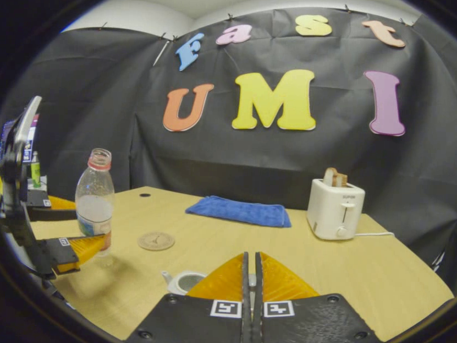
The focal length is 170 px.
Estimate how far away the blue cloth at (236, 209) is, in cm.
61.7
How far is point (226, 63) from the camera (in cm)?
74.7
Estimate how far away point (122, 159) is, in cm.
92.5
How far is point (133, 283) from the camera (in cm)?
18.7
